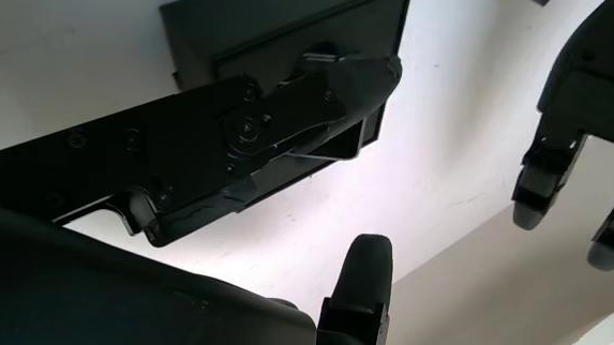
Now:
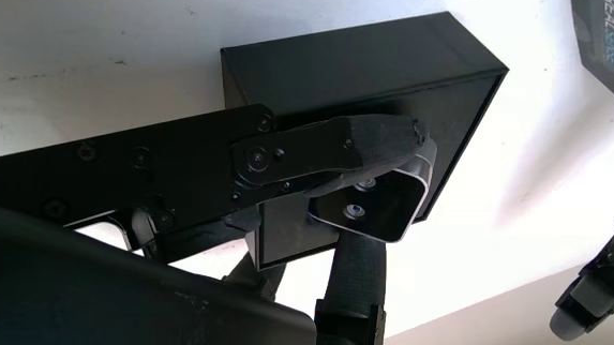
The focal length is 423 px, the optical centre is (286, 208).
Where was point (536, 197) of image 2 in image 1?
[480, 116]
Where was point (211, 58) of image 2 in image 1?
[152, 16]
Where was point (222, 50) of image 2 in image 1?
[161, 8]
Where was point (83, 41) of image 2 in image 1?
[32, 13]
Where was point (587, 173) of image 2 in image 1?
[520, 84]
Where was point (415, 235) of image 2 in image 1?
[377, 171]
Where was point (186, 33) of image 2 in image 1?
out of view
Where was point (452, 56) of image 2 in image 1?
out of view
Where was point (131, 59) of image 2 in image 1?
[79, 26]
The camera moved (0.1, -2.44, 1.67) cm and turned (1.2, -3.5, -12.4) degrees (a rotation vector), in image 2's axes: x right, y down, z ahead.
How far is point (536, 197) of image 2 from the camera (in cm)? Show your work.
In image 1: (480, 116)
Lens distortion: small
Without the rotation = (480, 116) rotated by (-1.2, 3.5, 12.4) degrees = (526, 170)
Disparity in y = 170 - 197 = -27 px
Pixels from centre = 170 - 208 = -38 px
Depth = (focal length * move down - pixels from centre * move ahead) / disparity = (423 * (-2.44) - (-38) * 1.67) / (-27) = (-1032.12 - (-63.46)) / (-27) = -968.66 / (-27) = 35.9 cm
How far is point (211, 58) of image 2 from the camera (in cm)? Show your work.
In image 1: (152, 16)
Lens distortion: small
Without the rotation = (152, 16) rotated by (-1.2, 3.5, 12.4) degrees = (223, 8)
Disparity in y = 8 - 58 = -50 px
Pixels from centre = 8 - 208 = -200 px
Depth = (focal length * move down - pixels from centre * move ahead) / disparity = (423 * (-2.44) - (-200) * 1.67) / (-50) = (-1032.12 - (-334)) / (-50) = -698.12 / (-50) = 14.0 cm
